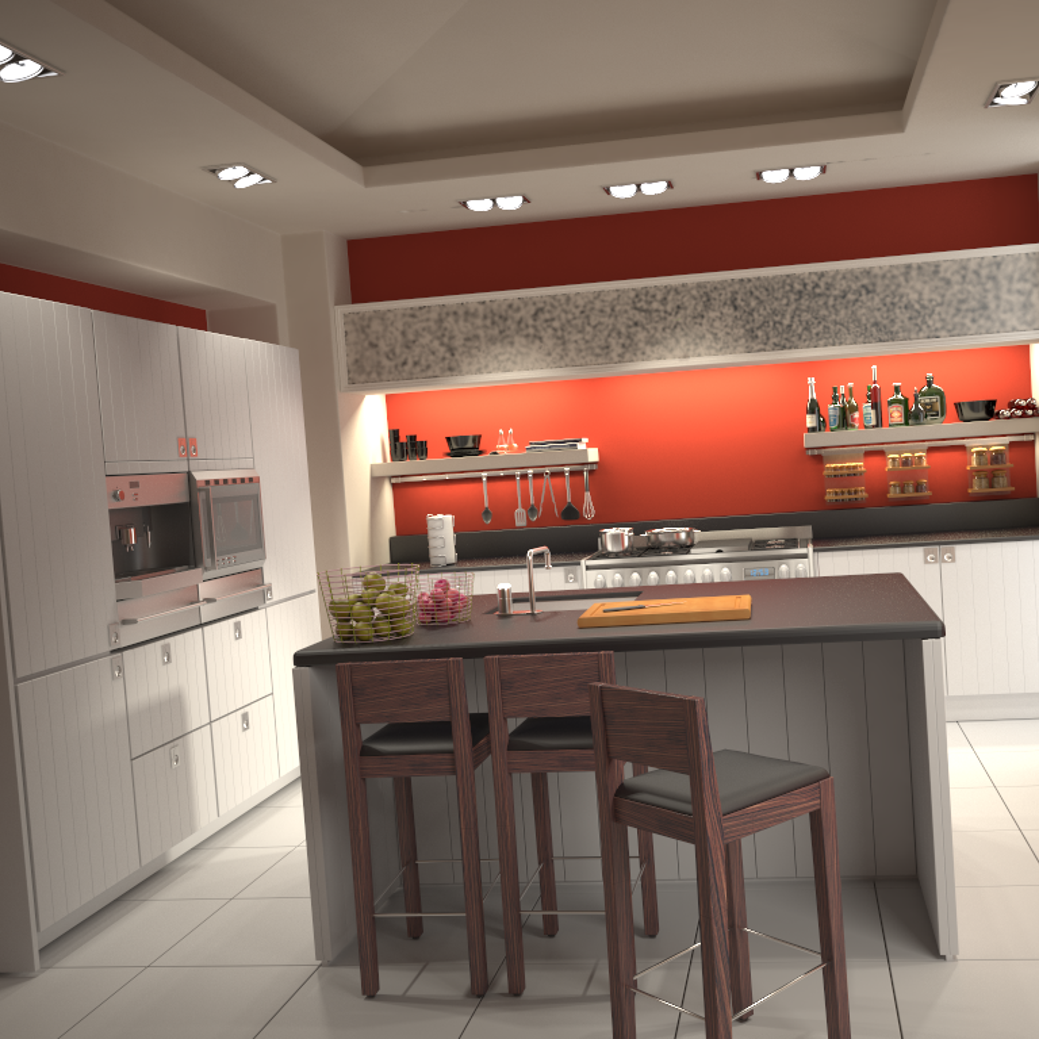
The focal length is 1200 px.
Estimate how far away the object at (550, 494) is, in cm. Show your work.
Edge pixels: (546, 468), (557, 518)
Physical span ≈ 32.6 cm
Span in pixels = √((557 − 546)² + (518 − 468)²) = 51 px
Depth = focal length × physical span / span in pixels = 1200 × 32.6 / 51 = 767.1 cm
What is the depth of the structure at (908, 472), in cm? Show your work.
Edge pixels: (908, 444), (908, 501)
Physical span ≈ 34.4 cm
Span in pixels = 501 − 444 = 57 px
Depth = focal length × physical span / span in pixels = 1200 × 34.4 / 57 = 724.2 cm
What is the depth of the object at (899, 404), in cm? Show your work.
Edge pixels: (895, 382), (900, 426)
Physical span ≈ 25.9 cm
Span in pixels = √((900 − 895)² + (426 − 382)²) = 44 px
Depth = focal length × physical span / span in pixels = 1200 × 25.9 / 44 = 706.4 cm
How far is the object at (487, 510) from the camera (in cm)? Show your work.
Edge pixels: (518, 471), (518, 528)
Physical span ≈ 36.0 cm
Span in pixels = 528 − 471 = 57 px
Depth = focal length × physical span / span in pixels = 1200 × 36.0 / 57 = 757.9 cm
